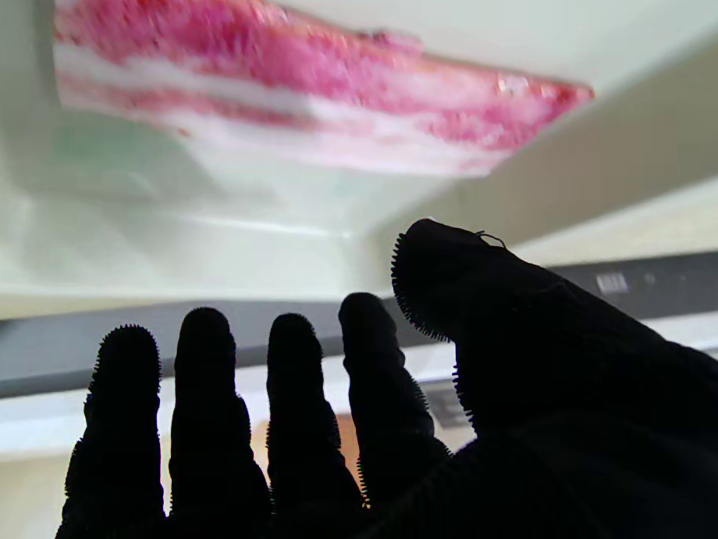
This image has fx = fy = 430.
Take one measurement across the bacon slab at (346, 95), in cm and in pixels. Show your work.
Physical size ≈ 15.3 cm
Edges: (54, 19), (527, 142)
Size in the image = √((527 - 54)² + (142 - 19)²) = 489 px
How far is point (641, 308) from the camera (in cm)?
41.7
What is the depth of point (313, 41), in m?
0.111
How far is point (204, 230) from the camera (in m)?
0.229
